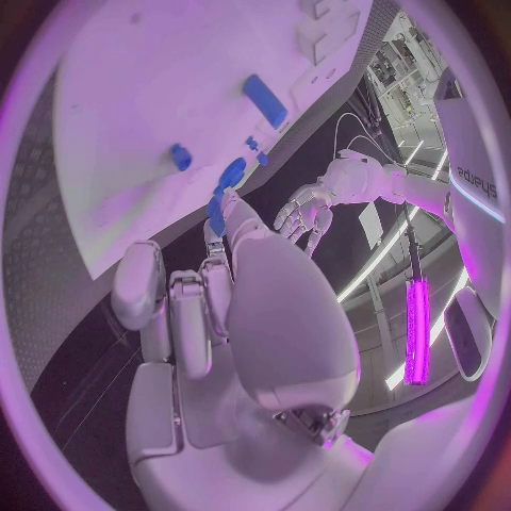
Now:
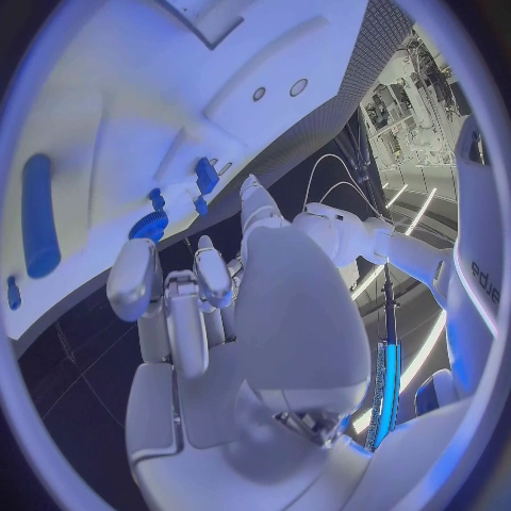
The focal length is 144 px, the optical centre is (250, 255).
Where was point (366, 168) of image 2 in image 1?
[378, 124]
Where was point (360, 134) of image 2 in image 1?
[369, 93]
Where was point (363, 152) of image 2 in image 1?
[374, 110]
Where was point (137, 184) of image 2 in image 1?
[248, 126]
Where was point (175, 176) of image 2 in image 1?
[266, 126]
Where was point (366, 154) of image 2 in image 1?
[377, 111]
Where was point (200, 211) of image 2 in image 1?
[262, 161]
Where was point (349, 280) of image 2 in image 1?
[374, 236]
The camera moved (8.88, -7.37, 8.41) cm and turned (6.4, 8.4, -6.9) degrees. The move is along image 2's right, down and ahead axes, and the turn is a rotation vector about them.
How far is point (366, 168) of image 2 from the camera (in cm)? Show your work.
Match in image 1: (378, 124)
Lens distortion: too large to triangulate
Estimated depth ≈ 48.9 cm
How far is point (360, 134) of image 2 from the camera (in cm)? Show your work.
Match in image 1: (369, 93)
Lens distortion: too large to triangulate
Estimated depth ≈ 42.6 cm
